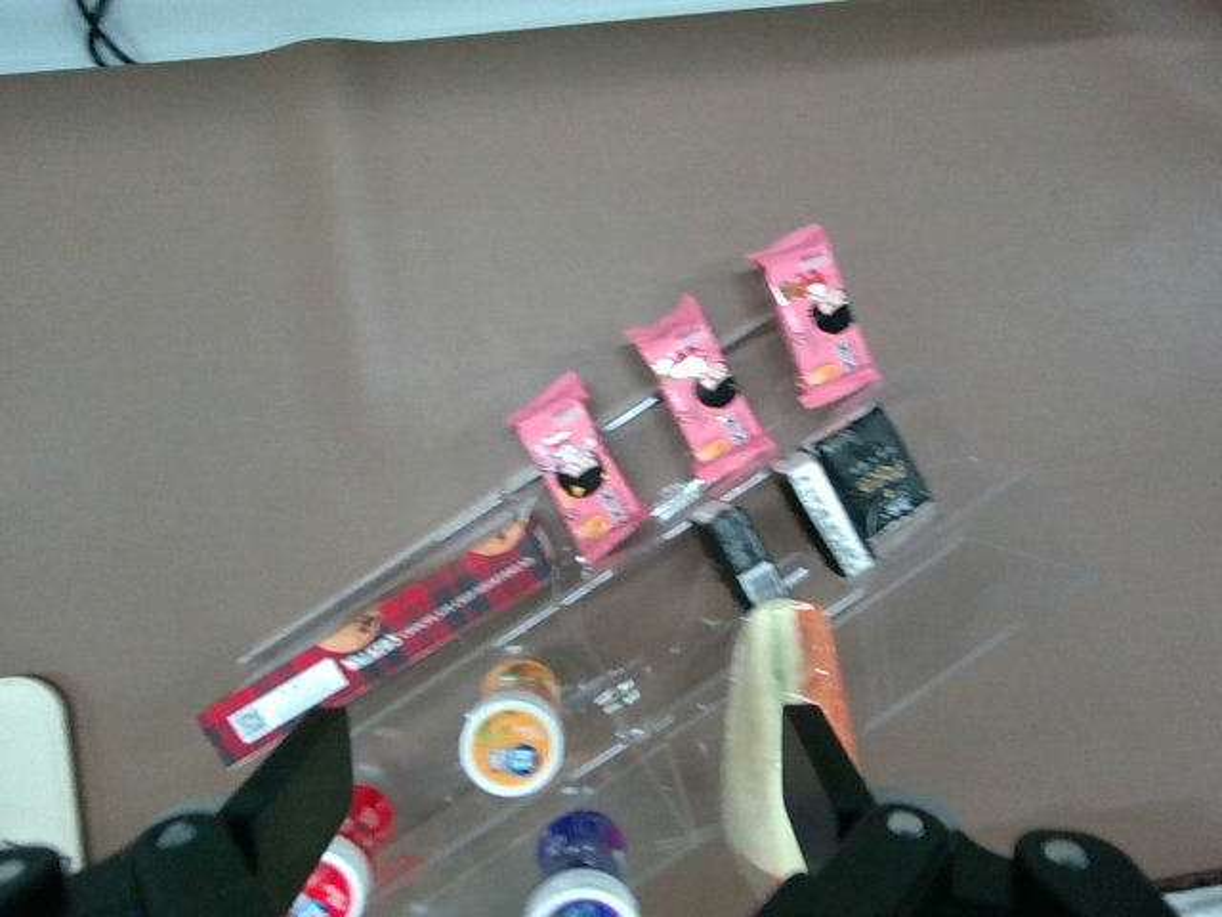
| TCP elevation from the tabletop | 16.5 inches |
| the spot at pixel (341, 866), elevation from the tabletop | 6.7 inches |
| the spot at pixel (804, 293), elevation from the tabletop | 2.7 inches |
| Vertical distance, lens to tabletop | 22.6 inches |
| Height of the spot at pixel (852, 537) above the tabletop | 5.7 inches |
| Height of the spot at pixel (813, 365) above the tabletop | 2.6 inches |
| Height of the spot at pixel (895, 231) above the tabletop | 0.0 inches |
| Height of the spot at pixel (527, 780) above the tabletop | 6.7 inches |
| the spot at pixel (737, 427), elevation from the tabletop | 2.6 inches |
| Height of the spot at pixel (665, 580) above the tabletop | 0.0 inches |
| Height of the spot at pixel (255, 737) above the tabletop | 4.4 inches |
